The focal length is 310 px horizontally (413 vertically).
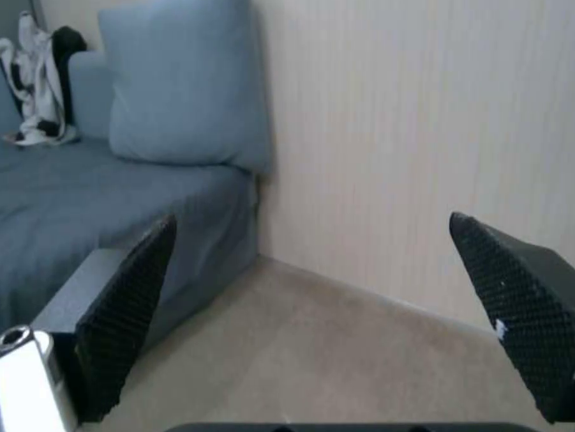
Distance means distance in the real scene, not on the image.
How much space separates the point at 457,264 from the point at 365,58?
0.451 meters

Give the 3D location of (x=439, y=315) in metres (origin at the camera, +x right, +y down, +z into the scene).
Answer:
(0.417, 0.205, 0.855)

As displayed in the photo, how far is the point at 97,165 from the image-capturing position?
3.391 feet

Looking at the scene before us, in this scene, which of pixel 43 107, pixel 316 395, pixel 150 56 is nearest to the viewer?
pixel 316 395

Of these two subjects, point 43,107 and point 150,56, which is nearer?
point 150,56

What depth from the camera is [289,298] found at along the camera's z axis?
0.962 meters

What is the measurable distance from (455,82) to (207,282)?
0.743 m

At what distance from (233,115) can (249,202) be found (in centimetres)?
22.4

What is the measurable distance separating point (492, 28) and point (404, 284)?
0.508 meters

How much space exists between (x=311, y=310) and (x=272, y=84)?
51.4 centimetres

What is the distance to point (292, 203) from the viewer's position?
3.343 ft

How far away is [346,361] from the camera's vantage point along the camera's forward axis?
0.752 m

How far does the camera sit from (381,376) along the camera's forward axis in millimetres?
710

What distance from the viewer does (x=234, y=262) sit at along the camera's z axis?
102.9 cm

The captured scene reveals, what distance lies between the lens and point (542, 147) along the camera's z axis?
62.6 centimetres

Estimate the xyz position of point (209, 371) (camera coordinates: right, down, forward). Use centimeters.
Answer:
(-18.8, 28.1, 74.8)

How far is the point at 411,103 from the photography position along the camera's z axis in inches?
28.84

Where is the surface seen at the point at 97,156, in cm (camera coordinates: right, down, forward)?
(-69.3, -16.2, 112.6)

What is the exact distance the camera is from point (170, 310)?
0.822 m

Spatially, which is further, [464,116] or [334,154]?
[334,154]

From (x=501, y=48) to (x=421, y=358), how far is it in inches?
20.99

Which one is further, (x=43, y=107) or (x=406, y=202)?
(x=43, y=107)

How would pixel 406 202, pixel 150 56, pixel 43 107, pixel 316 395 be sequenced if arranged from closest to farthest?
pixel 316 395 → pixel 406 202 → pixel 150 56 → pixel 43 107
